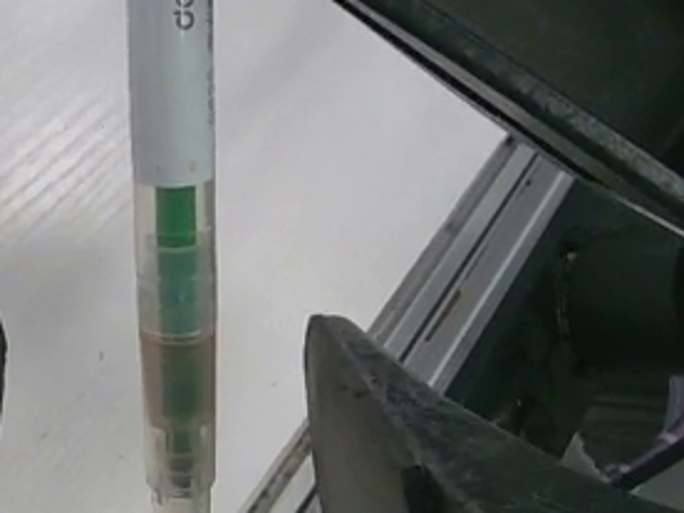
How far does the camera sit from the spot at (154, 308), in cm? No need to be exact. 12 cm.
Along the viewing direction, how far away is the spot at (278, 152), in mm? 347 mm.
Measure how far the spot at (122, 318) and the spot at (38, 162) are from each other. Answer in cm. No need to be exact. 6 cm.
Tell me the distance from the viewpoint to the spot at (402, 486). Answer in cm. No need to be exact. 9 cm.
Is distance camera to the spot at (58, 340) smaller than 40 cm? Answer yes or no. Yes.
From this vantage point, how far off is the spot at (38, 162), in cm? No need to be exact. 28 cm.
